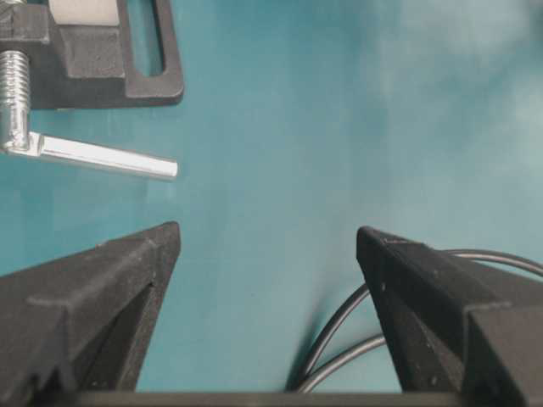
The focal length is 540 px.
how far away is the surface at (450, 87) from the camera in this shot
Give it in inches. Approximately 14.5 inches.
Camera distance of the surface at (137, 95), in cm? Roughly 28.5 centimeters.
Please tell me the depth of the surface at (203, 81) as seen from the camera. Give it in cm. Close to 31.3 centimeters.
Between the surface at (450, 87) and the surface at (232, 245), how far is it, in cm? Just about 19.8 centimeters.
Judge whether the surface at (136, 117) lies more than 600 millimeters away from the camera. No.
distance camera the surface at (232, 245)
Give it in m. 0.279 meters.
